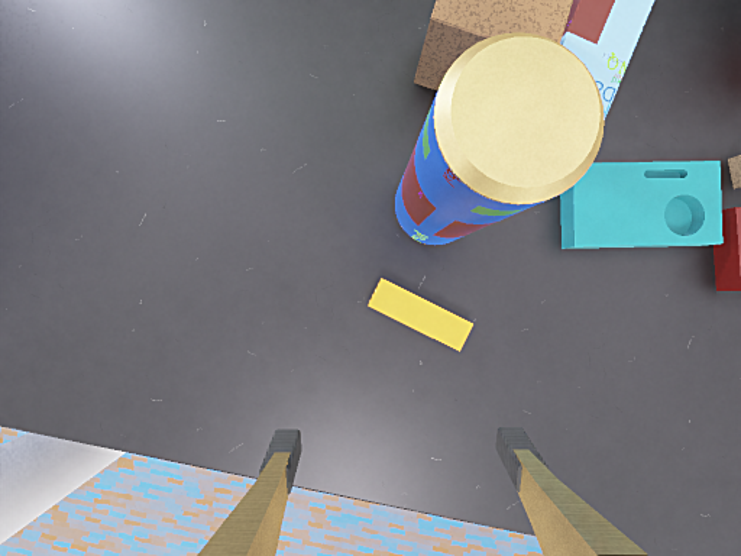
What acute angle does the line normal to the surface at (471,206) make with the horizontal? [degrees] ~0 degrees
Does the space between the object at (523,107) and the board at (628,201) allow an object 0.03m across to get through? Yes
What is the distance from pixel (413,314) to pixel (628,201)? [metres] ~0.15m
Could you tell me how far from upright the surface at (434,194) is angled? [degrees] ~0 degrees
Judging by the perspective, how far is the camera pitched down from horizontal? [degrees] ~88 degrees
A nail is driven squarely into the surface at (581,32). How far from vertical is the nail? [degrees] ~0 degrees
